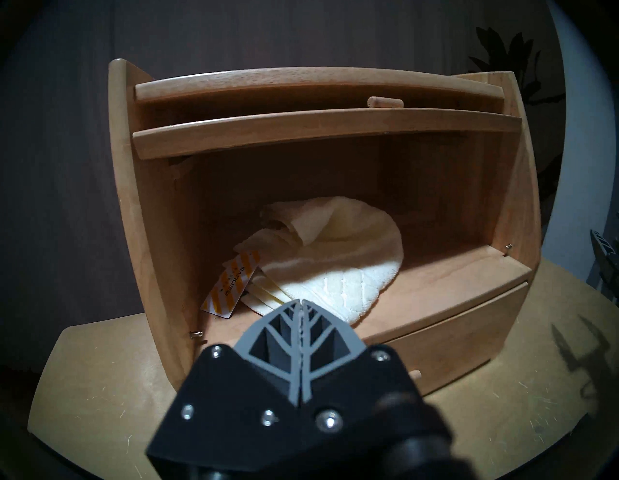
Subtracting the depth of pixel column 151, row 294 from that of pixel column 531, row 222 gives 89 millimeters.
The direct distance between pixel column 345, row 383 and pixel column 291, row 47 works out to 1127 millimeters.
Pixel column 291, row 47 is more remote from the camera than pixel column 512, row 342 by 524 millimeters.
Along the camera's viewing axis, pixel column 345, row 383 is 63 millimeters out.
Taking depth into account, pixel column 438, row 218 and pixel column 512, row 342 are 243 millimeters apart.
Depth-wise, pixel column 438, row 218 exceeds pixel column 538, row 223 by 154 millimeters.
